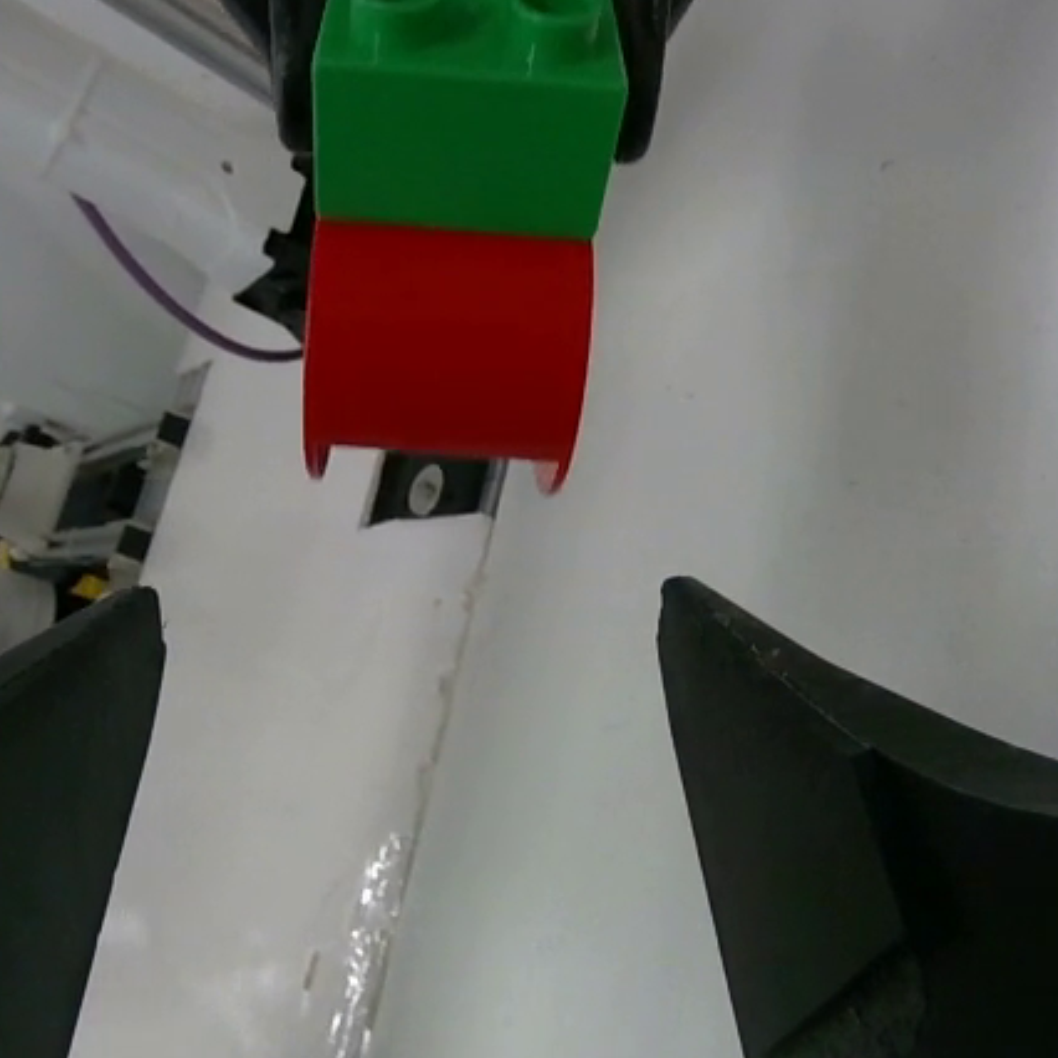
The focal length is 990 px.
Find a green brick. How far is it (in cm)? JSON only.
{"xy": [470, 83], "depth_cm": 10.0}
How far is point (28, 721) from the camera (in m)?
0.101
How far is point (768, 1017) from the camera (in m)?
0.100
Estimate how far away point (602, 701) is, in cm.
39.6
